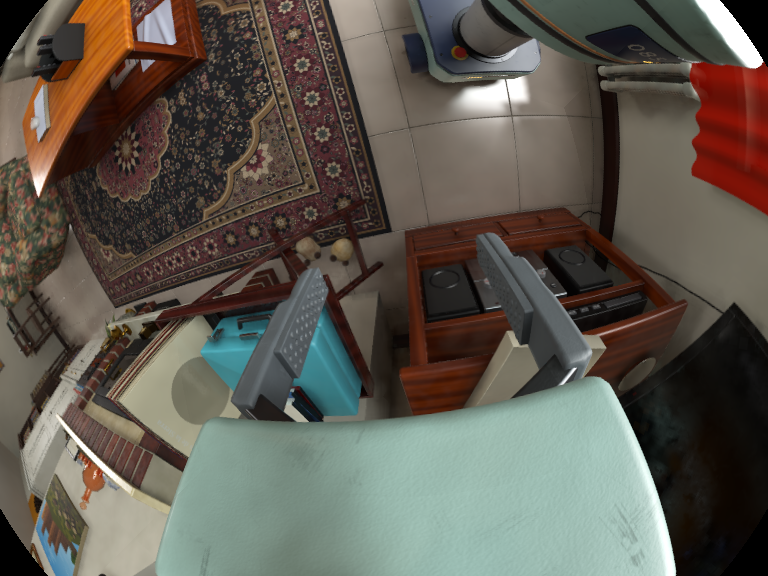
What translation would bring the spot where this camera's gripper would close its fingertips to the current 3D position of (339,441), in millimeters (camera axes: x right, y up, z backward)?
(-15, -38, 95)

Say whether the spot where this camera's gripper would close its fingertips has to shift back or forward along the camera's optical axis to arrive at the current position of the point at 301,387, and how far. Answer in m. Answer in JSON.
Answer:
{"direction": "forward", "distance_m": 0.369}

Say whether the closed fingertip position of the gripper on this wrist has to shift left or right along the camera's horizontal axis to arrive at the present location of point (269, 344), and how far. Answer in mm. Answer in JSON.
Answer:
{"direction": "left", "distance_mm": 49}

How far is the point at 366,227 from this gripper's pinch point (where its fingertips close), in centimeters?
98.4

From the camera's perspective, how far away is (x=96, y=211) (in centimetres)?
100.5

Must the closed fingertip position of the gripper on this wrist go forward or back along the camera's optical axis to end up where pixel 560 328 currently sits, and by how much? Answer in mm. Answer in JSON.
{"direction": "back", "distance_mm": 72}

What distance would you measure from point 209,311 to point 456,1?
1.039m

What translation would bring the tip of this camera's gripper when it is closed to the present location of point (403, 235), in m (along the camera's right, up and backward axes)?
(0.075, 0.208, -0.970)

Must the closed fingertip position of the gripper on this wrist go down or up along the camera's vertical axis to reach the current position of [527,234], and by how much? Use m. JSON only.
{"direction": "up", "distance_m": 0.179}

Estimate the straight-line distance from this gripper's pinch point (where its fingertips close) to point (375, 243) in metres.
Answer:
1.014

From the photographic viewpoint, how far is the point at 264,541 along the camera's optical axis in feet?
0.079

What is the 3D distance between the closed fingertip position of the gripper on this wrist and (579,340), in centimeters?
9.3

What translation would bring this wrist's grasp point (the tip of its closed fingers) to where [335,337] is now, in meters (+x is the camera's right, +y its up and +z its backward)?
(-0.104, -0.111, -0.387)

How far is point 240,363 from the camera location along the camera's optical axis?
0.476m

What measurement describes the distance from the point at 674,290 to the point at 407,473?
1.169m

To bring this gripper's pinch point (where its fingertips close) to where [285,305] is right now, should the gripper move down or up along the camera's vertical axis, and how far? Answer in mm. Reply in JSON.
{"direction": "down", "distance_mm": 20}

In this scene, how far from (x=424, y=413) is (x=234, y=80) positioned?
1.324m

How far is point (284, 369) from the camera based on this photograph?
92mm

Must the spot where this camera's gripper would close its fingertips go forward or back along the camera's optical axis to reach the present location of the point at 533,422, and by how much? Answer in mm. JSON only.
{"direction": "back", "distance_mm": 102}

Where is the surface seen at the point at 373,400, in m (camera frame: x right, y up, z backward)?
(-0.036, -0.384, -0.856)
